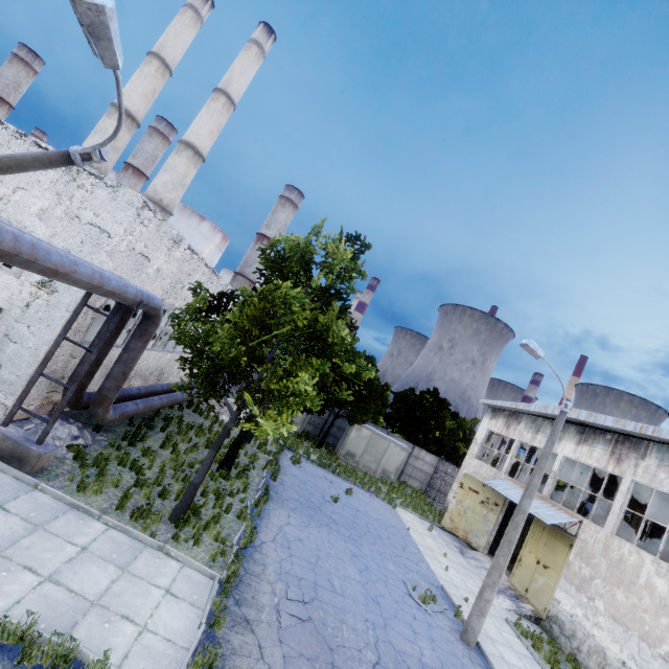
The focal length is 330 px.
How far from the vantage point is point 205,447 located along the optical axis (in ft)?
51.6

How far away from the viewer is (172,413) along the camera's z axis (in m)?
18.2

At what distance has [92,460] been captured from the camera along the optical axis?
34.0ft

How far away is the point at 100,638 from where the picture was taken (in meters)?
5.66

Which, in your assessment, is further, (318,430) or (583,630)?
(318,430)

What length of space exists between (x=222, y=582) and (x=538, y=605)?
16.5 meters

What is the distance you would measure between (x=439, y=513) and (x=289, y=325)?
970 inches

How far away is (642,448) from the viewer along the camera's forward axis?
1538 cm

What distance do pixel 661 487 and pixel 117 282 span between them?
21174 mm

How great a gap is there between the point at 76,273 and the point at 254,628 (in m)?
8.53

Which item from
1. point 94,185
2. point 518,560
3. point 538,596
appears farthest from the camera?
point 518,560

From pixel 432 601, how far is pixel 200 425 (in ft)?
42.6

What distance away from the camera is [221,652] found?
6496 mm

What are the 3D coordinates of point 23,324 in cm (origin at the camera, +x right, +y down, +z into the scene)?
(-941, -30, 1012)

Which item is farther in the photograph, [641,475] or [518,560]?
[518,560]

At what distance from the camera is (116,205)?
1068 cm

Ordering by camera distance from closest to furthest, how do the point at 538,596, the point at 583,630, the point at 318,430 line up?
the point at 583,630, the point at 538,596, the point at 318,430

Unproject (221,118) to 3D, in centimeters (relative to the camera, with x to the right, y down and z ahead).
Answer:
(-1078, -2052, 3180)

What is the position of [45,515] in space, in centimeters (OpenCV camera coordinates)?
(-646, 406, 748)

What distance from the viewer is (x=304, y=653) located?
24.5 feet

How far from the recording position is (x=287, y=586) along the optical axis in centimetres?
934

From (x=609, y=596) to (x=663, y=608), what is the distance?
198 cm

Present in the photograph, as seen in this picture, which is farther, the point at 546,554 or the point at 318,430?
the point at 318,430
